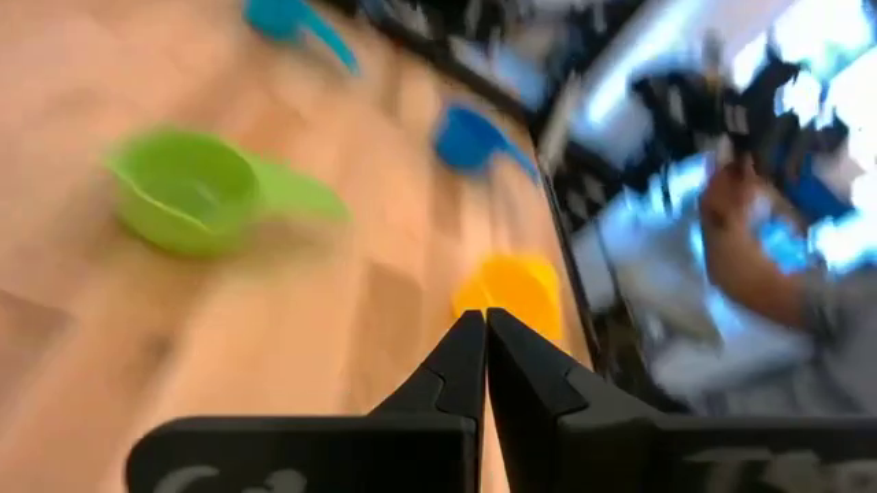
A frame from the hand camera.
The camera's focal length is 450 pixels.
Question: Seen from the camera, does reaching the green measuring cup near (202,189) from its left put the hand between the yellow cup near (513,285) and the green measuring cup near (202,189)?
Answer: no

Question: Which direction should a lid resting on the green measuring cup near (202,189) be shifted in the image to cover the yellow cup near (513,285) instead, right or left?
Answer: right

